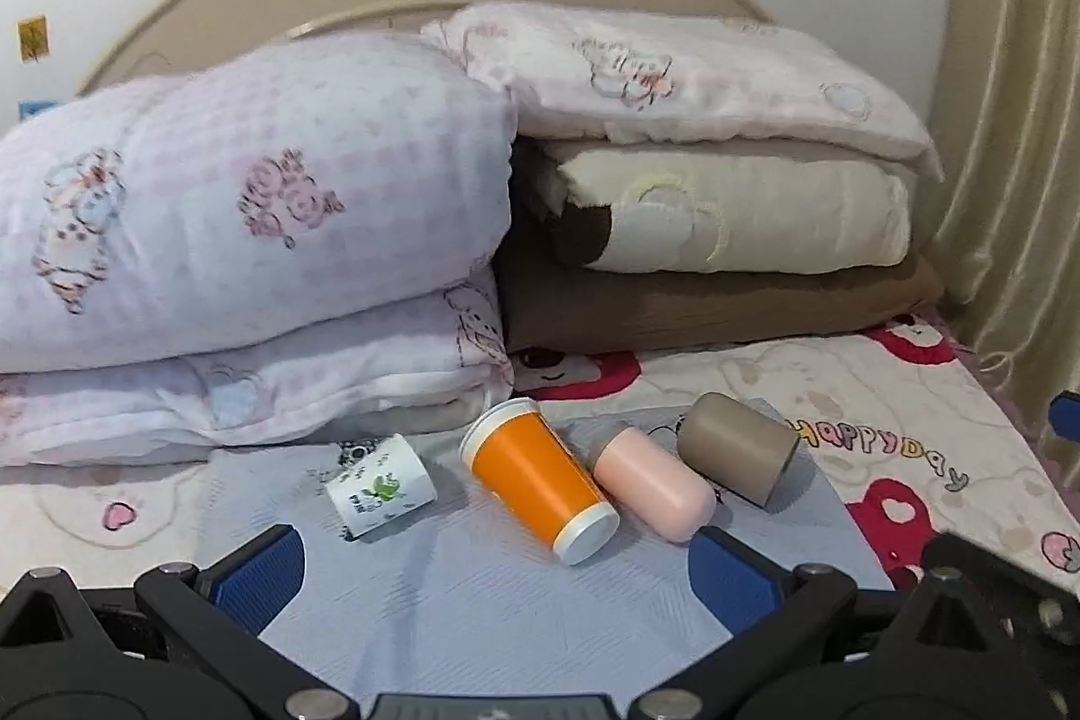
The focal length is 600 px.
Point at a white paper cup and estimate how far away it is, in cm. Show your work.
Position in the image: (385, 484)
Opposite edges: (335, 507), (422, 463)
Apparent size = sqrt((422 - 335)**2 + (507 - 463)**2) = 97 px
True size ~ 8.5 cm
Depth = focal length * true size / apparent size = 600 * 8.5 / 97 = 52.6 cm
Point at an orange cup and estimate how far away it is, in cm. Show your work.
Position in the image: (511, 451)
Opposite edges: (485, 413), (590, 555)
Apparent size = sqrt((590 - 485)**2 + (555 - 413)**2) = 177 px
True size ~ 15.5 cm
Depth = focal length * true size / apparent size = 600 * 15.5 / 177 = 52.5 cm
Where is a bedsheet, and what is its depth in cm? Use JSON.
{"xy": [896, 422], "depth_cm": 64.5}
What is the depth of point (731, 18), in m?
0.80
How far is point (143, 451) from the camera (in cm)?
57.3
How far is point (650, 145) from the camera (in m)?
0.61
